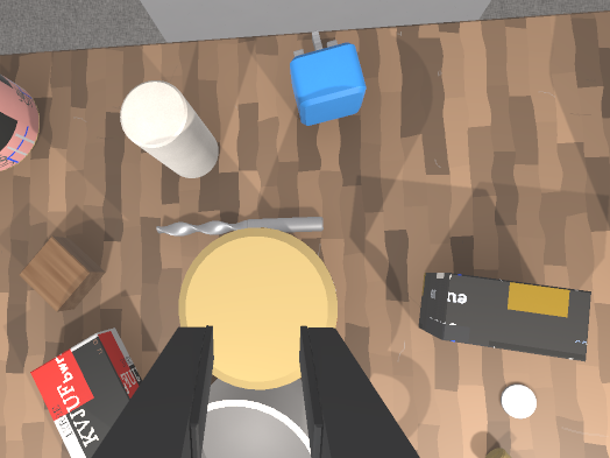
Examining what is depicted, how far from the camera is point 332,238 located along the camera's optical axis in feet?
1.05

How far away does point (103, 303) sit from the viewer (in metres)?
0.32

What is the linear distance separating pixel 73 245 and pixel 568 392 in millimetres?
324

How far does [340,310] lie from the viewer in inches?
12.48

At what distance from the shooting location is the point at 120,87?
0.33 m

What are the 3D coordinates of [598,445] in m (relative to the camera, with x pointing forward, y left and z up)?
(0.308, -0.170, -0.127)

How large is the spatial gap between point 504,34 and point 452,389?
0.748 ft

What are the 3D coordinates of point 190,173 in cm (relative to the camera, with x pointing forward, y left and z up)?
(30.8, 7.4, 3.6)

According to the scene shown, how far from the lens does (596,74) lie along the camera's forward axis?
0.33 meters

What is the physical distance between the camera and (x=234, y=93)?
33.1 cm

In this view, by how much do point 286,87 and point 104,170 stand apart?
138mm

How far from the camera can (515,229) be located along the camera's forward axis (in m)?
0.32

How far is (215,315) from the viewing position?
19.7 centimetres
